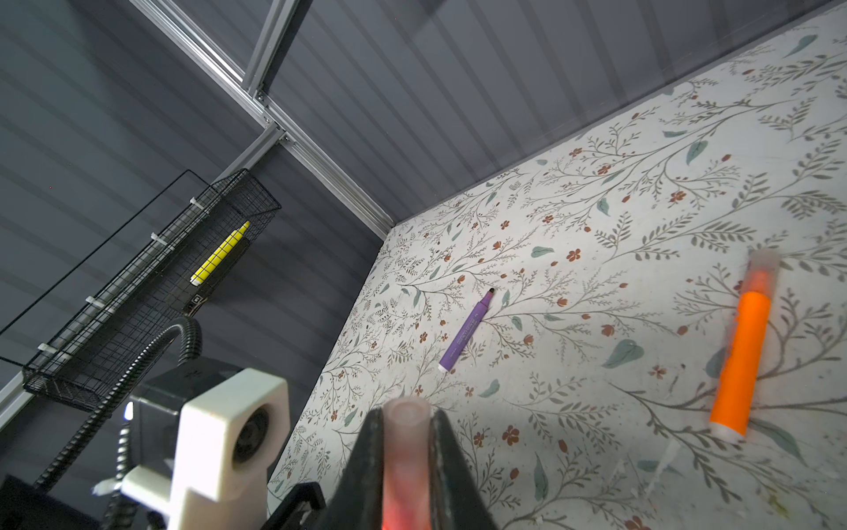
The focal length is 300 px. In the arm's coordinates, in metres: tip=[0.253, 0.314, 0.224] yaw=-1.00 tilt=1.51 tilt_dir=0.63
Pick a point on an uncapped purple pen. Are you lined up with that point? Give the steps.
Uncapped purple pen: pixel (468, 330)
Spot straight below the gripper: below the image
Error right in the image ≈ -0.065 m
Error up in the image ≈ 0.230 m
Image right, in the arm's axes = (cos(yaw), sin(yaw)) = (cos(-1.00), sin(-1.00)) = (0.540, -0.841)
Image up, in the arm's axes = (-sin(yaw), cos(yaw)) = (0.841, 0.540)
Move = error right * image right + error up * image up = -0.065 * (0.540, -0.841) + 0.230 * (0.841, 0.540) = (0.158, 0.179) m
New position = tip + move = (0.253, 0.314) + (0.158, 0.179) = (0.411, 0.493) m
Distance to move = sqrt(0.158^2 + 0.179^2) = 0.239 m
Lined up (within 0.02 m)? 0.239 >= 0.02, so no
